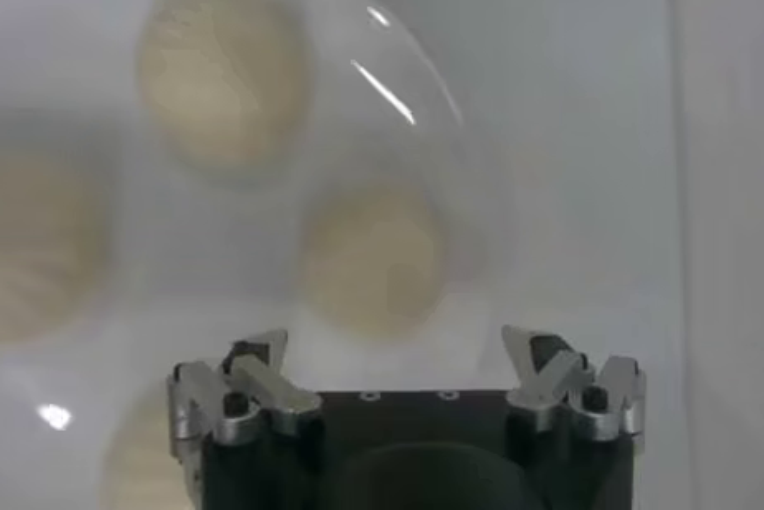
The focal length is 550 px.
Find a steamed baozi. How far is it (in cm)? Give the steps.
Position in the image: (224, 75)
Opposite edges: (139, 79), (306, 79)
Size in the image = 306 - 139 = 167 px
Physical size ≈ 8.1 cm
Distance = focal length × physical size / size in the image = 550 × 8.1 / 167 = 26.7 cm
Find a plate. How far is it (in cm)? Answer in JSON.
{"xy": [482, 214], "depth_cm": 32.4}
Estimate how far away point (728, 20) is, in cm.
37.3
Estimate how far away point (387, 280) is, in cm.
30.0
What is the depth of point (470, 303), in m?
0.320
